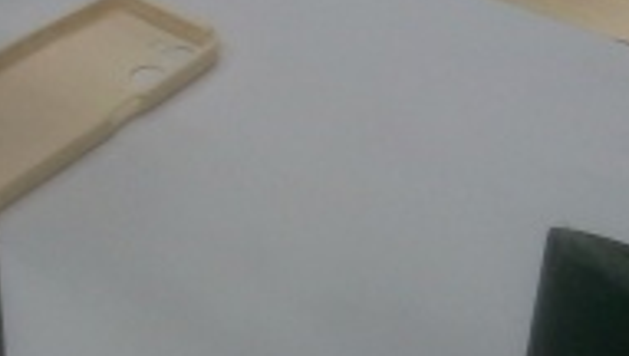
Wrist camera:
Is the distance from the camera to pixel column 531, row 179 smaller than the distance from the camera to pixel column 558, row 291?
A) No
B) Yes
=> A)
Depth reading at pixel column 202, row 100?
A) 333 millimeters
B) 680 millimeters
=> A)
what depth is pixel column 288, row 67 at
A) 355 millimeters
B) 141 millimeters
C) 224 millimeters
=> A)
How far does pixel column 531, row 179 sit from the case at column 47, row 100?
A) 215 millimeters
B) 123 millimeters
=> A)
